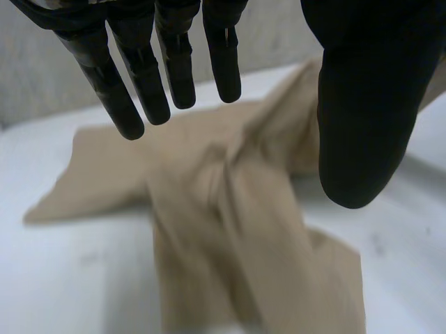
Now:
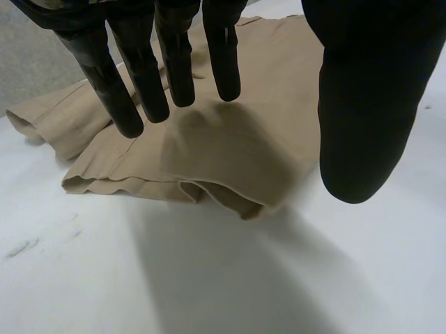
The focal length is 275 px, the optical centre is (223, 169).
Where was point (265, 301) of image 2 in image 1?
out of view
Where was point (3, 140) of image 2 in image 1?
[65, 142]
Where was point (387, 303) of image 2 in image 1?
out of view
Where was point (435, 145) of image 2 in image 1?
[426, 265]
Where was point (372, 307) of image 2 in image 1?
out of view
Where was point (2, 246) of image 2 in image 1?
[70, 248]
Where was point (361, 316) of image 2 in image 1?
out of view
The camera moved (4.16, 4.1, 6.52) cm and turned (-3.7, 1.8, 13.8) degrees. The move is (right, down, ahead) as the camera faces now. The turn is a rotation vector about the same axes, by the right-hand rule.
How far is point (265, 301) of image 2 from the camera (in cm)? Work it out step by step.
Match in image 1: out of view, so can't triangulate
Estimated depth ≈ 14.2 cm
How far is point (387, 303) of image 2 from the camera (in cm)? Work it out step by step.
Match in image 1: out of view, so can't triangulate
Estimated depth ≈ 12.4 cm
